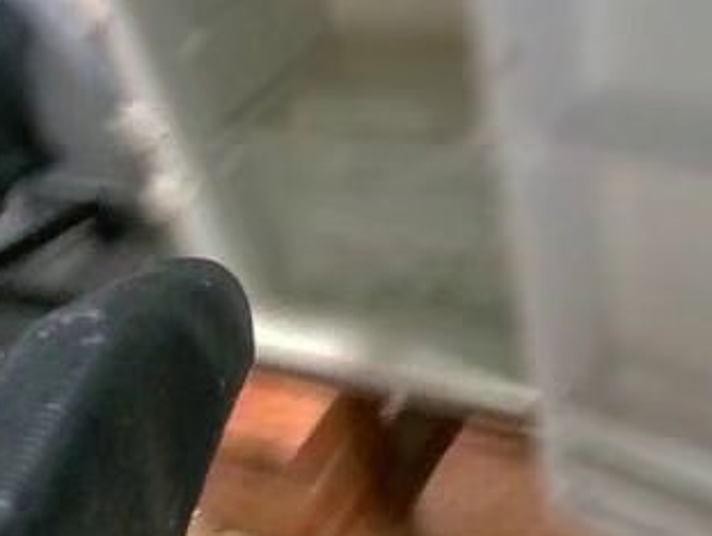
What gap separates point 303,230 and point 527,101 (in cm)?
37.5

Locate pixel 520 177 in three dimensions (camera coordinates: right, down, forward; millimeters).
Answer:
(91, -51, 512)

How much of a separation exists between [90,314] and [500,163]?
1.477ft

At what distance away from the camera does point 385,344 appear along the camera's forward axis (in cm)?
81.8

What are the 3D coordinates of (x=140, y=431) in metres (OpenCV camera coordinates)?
(-0.017, 0.013, 0.077)

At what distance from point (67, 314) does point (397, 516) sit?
0.878 meters

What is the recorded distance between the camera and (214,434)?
0.313 ft

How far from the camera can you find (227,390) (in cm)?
10.0

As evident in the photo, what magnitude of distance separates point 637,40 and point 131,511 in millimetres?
435

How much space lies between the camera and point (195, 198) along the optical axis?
82.2 centimetres

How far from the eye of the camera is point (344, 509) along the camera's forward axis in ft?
3.067

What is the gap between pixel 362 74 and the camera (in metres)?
0.821

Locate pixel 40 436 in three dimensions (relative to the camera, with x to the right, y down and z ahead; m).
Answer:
(-0.021, 0.011, 0.067)

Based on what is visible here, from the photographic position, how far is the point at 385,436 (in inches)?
36.69

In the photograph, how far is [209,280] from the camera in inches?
3.80

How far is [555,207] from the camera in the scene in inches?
20.32
